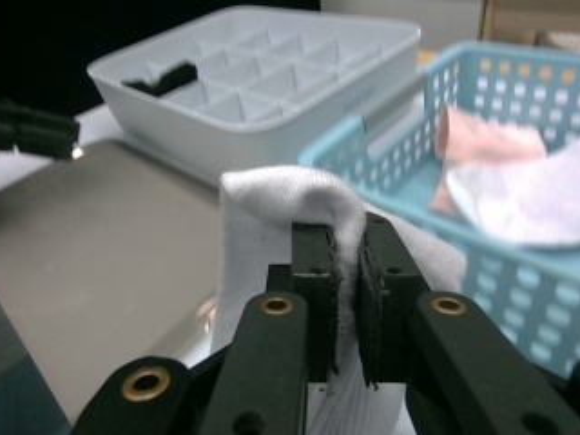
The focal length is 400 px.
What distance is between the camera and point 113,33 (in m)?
1.19

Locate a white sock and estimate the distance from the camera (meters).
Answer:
(270, 212), 0.097 meters

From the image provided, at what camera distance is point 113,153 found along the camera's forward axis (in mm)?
451

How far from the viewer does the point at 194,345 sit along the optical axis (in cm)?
24.2

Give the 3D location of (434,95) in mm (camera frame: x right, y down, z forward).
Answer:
(114, -96, 305)

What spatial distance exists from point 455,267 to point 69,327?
0.844ft

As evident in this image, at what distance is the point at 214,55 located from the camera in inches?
19.48

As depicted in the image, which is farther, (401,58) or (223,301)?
(401,58)

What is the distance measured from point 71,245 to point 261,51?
298mm

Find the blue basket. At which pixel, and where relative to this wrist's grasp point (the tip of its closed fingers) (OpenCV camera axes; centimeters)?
(544, 299), offset (9.2, 2.7, 4.6)

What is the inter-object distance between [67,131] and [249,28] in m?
0.29

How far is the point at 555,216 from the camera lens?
0.25 metres

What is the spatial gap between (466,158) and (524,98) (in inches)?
3.04

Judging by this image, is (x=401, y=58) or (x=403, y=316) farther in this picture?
(x=401, y=58)

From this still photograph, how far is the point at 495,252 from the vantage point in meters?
0.16

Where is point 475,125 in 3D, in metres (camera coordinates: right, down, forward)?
(0.146, -0.072, 0.304)

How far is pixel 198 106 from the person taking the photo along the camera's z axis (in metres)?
0.43

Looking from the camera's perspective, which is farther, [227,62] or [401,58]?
[227,62]

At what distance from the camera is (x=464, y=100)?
336 millimetres
